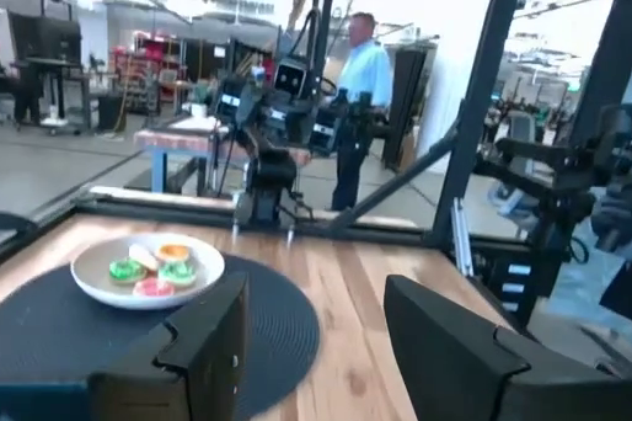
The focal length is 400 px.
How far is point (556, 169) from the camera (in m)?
0.764
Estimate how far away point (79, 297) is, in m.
0.497
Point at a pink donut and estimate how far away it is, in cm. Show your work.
Location: (151, 287)
Edges: (134, 286), (172, 286)
Size in pixels = 172 - 134 = 38 px
Actual size ≈ 4.6 cm
Depth = focal length * actual size / size in pixels = 400 * 4.6 / 38 = 48.4 cm
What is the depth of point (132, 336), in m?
0.441
